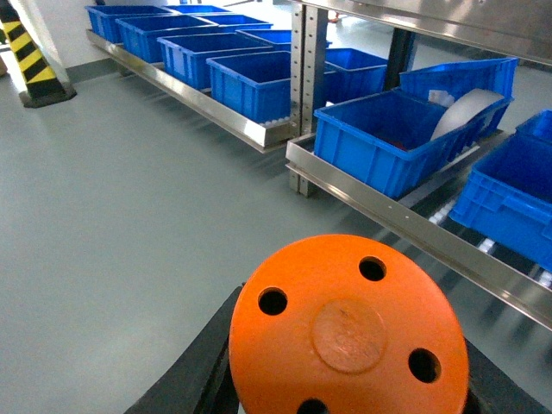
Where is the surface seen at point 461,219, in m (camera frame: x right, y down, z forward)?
(0.519, 0.015, 0.994)

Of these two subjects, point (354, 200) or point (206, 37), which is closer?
point (354, 200)

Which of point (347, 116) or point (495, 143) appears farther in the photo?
point (495, 143)

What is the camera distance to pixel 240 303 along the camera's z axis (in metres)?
0.07

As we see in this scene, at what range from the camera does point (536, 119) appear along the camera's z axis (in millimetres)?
1396

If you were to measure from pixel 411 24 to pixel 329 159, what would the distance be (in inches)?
19.58

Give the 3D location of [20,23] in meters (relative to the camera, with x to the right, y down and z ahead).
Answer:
(-1.672, -1.222, 2.203)

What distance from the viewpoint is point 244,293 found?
0.07 meters

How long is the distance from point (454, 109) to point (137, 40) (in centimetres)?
170.7

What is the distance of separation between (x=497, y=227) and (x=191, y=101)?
4.616 ft

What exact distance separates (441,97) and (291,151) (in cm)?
63.7

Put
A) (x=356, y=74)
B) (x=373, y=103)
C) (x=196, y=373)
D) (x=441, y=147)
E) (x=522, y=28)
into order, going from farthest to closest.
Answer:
(x=356, y=74) > (x=373, y=103) > (x=441, y=147) > (x=522, y=28) > (x=196, y=373)

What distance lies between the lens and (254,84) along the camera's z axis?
1.31m

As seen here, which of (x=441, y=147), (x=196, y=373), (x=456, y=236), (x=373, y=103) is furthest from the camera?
(x=373, y=103)

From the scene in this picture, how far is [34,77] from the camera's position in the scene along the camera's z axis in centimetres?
237.1

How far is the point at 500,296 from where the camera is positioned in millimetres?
884

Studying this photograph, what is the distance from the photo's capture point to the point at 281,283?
0.237 feet

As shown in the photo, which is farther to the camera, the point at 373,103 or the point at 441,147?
the point at 373,103

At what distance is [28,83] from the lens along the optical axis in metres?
2.37

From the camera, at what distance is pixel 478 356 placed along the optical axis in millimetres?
68

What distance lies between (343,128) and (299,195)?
0.60 meters

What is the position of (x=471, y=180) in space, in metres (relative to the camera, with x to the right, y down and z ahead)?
(0.510, -0.091, 0.924)
